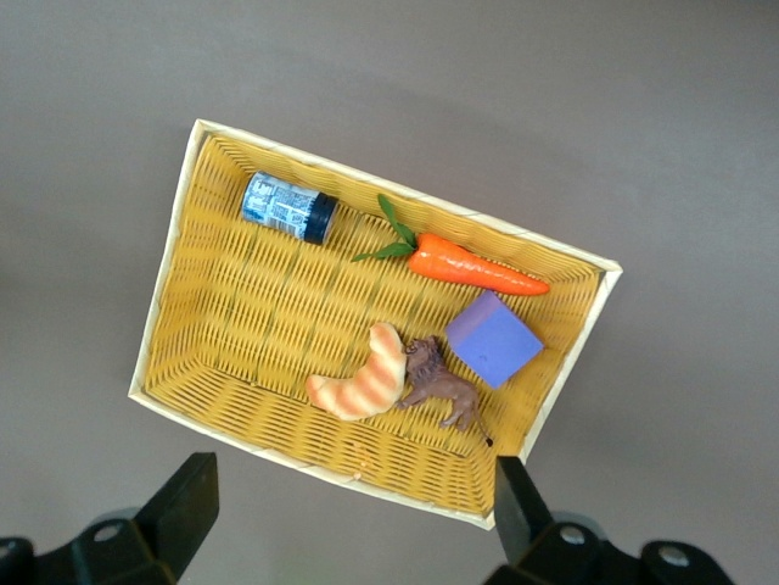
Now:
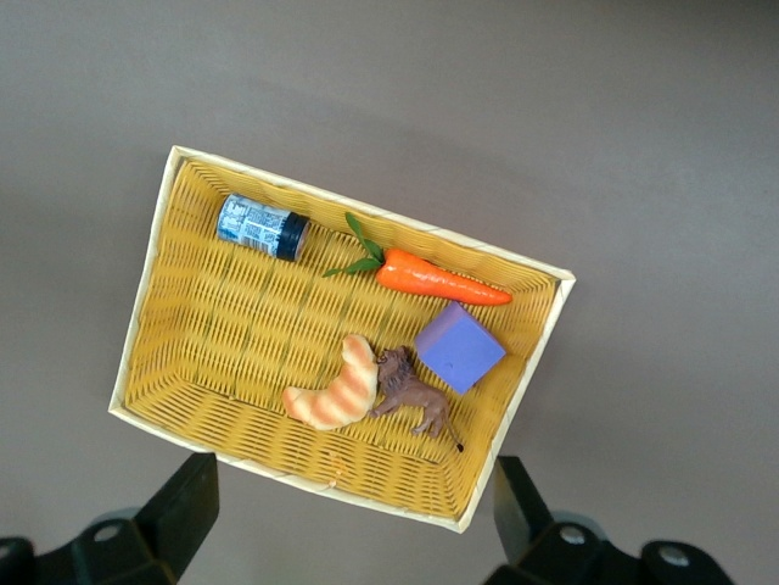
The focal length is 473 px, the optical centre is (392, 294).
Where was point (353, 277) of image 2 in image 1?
[383, 262]
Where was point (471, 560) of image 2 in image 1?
[495, 554]
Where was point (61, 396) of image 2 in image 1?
[80, 378]
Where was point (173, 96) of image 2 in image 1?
[195, 66]
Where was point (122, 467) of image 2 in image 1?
[141, 451]
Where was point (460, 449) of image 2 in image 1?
[489, 443]
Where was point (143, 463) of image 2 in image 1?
[162, 448]
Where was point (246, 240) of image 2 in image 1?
[272, 222]
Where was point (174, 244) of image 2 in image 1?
[196, 224]
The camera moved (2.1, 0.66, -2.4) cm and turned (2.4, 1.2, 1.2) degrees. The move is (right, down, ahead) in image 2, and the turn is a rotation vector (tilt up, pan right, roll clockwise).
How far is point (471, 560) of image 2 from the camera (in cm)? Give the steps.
Same point in image 1: (495, 554)
Lens distortion: small
Without the rotation = (495, 554) rotated by (-2.4, -1.2, -1.2) degrees = (493, 577)
Parallax in x = 493 - 471 = 22 px
Pixels from centre = 493 - 392 = 101 px
Depth = (focal length * move right - pixels from centre * move ahead) / parallax = (473 * 2.1 - 101 * (-2.4)) / 22 = (993.3 - (-242.4)) / 22 = 1235.7 / 22 = 56.2 cm
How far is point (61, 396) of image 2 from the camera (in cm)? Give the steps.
Same point in image 1: (80, 378)
Lens distortion: small
Without the rotation = (80, 378) rotated by (-2.4, -1.2, -1.2) degrees = (65, 407)
Parallax in y = 407 - 396 = 11 px
Pixels from centre = 407 - 294 = 113 px
Depth = (focal length * move down - pixels from centre * move ahead) / parallax = (473 * 0.66 - 113 * (-2.4)) / 11 = (312.18 - (-271.2)) / 11 = 583.38 / 11 = 53.0 cm
